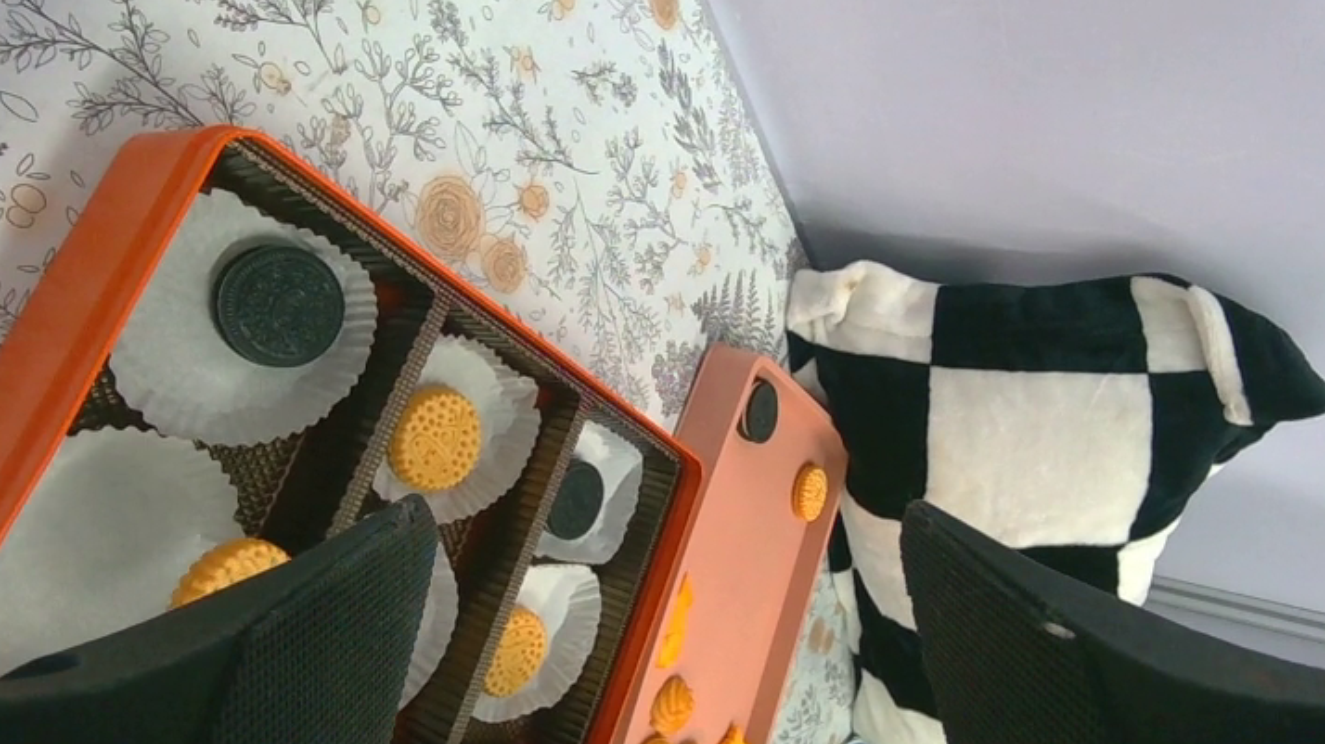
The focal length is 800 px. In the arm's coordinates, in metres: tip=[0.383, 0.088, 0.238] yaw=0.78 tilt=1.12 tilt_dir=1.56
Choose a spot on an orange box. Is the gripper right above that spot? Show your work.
Orange box: pixel (71, 355)
Going straight down, the gripper lands at: (145, 397)
Gap right in the picture ≈ -0.032 m
Gap up in the picture ≈ 0.020 m
Picture right, in the arm's axes = (cos(yaw), sin(yaw)) = (cos(0.78), sin(0.78)) = (0.711, 0.703)
Picture up, in the arm's axes = (-sin(yaw), cos(yaw)) = (-0.703, 0.711)
Move = gap right × picture right + gap up × picture up = -0.032 × (0.711, 0.703) + 0.020 × (-0.703, 0.711) = (-0.037, -0.008) m
Target = tip + move = (0.383, 0.088) + (-0.037, -0.008) = (0.346, 0.080) m
Length of the move = √((-0.037)² + (-0.008)²) = 0.038 m
Lined up (within 0.02 m)? 0.038 ≥ 0.02, so no
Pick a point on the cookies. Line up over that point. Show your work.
Cookies: pixel (435, 435)
Going straight down, the gripper lands at: (145, 397)
Gap right in the picture ≈ 0.117 m
Gap up in the picture ≈ -0.034 m
Picture right, in the arm's axes = (cos(yaw), sin(yaw)) = (cos(0.78), sin(0.78)) = (0.711, 0.703)
Picture up, in the arm's axes = (-sin(yaw), cos(yaw)) = (-0.703, 0.711)
Move = gap right × picture right + gap up × picture up = 0.117 × (0.711, 0.703) + (-0.034) × (-0.703, 0.711) = (0.107, 0.058) m
Target = tip + move = (0.383, 0.088) + (0.107, 0.058) = (0.490, 0.146) m
Length of the move = √(0.107² + 0.058²) = 0.122 m
Lined up before the move (within 0.02 m)? 0.122 ≥ 0.02, so no
